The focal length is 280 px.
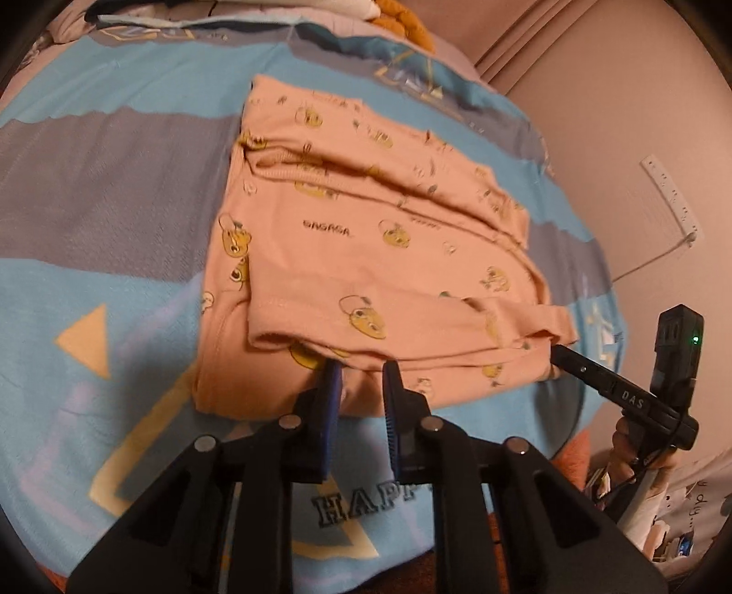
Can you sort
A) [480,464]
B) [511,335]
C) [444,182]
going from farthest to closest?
[444,182] > [511,335] > [480,464]

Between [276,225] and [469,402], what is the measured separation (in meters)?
0.166

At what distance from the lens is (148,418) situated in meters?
0.085

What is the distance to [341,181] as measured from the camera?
0.206 meters

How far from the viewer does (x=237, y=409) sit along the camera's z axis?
0.341 feet

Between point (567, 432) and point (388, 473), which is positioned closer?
point (388, 473)

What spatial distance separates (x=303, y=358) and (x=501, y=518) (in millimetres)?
102

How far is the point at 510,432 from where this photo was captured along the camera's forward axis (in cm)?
17.6

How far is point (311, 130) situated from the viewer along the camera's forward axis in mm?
196

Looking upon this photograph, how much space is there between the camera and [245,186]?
0.522 ft

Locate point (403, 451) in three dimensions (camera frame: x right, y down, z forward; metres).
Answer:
(0.010, 0.043, 0.070)

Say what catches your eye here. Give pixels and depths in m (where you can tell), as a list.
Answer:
- white power strip (673, 197)
- small peach garment (366, 255): 0.181 m

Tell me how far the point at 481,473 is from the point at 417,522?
0.090 meters

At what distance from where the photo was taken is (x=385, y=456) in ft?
0.414

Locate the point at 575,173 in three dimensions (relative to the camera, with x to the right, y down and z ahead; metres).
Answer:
(1.011, -0.607, 0.981)

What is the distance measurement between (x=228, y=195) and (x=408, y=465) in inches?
6.62

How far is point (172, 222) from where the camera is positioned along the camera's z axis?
12.9cm

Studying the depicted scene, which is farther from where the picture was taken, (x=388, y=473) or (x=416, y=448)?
(x=388, y=473)
